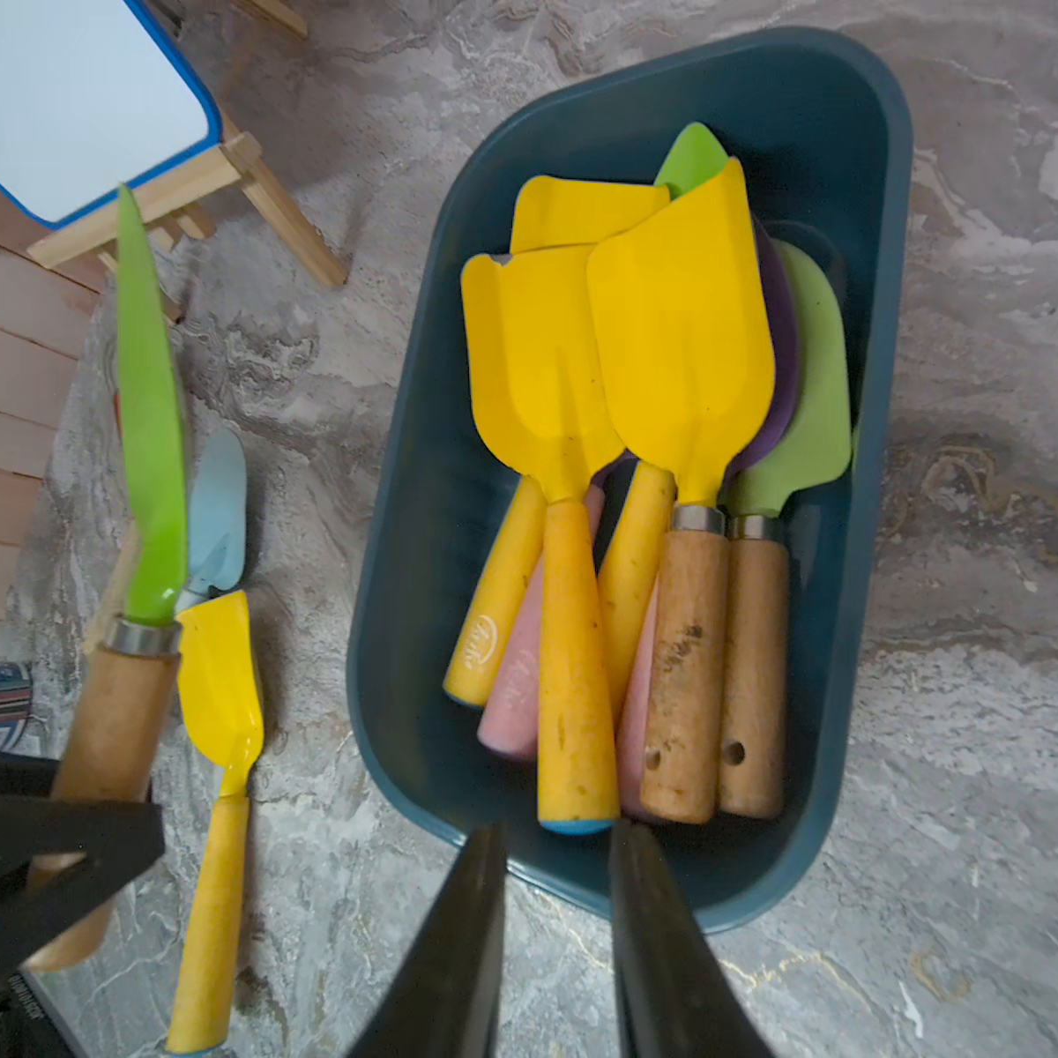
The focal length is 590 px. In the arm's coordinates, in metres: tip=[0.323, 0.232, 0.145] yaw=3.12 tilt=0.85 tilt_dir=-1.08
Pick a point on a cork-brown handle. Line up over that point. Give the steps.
Cork-brown handle: at (758, 585)
Where the gripper would land: (711, 785)
Gap right in the picture ≈ 0.013 m
Gap up in the picture ≈ 0.054 m
Picture right, in the arm's axes = (cos(yaw), sin(yaw)) = (cos(3.12), sin(3.12)) = (-1.000, 0.022)
Picture up, in the arm's axes = (-sin(yaw), cos(yaw)) = (-0.022, -1.000)
Move = gap right × picture right + gap up × picture up = 0.013 × (-1.000, 0.022) + 0.054 × (-0.022, -1.000) = (-0.014, -0.054) m
Target = tip + move = (0.323, 0.232) + (-0.014, -0.054) = (0.309, 0.178) m
Length of the move = √((-0.014)² + (-0.054)²) = 0.056 m
Lined up before the move (within 0.02 m)? 0.056 ≥ 0.02, so no
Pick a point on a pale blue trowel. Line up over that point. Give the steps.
Pale blue trowel: at (218, 494)
Where the gripper would land: (711, 785)
Gap right in the picture ≈ -0.306 m
Gap up in the picture ≈ 0.130 m
Picture right, in the arm's axes = (cos(yaw), sin(yaw)) = (cos(3.12), sin(3.12)) = (-1.000, 0.022)
Picture up, in the arm's axes = (-sin(yaw), cos(yaw)) = (-0.022, -1.000)
Move = gap right × picture right + gap up × picture up = -0.306 × (-1.000, 0.022) + 0.130 × (-0.022, -1.000) = (0.303, -0.137) m
Target = tip + move = (0.323, 0.232) + (0.303, -0.137) = (0.626, 0.095) m
Length of the move = √(0.303² + (-0.137)²) = 0.333 m
Lined up before the move (within 0.02 m)? 0.333 ≥ 0.02, so no
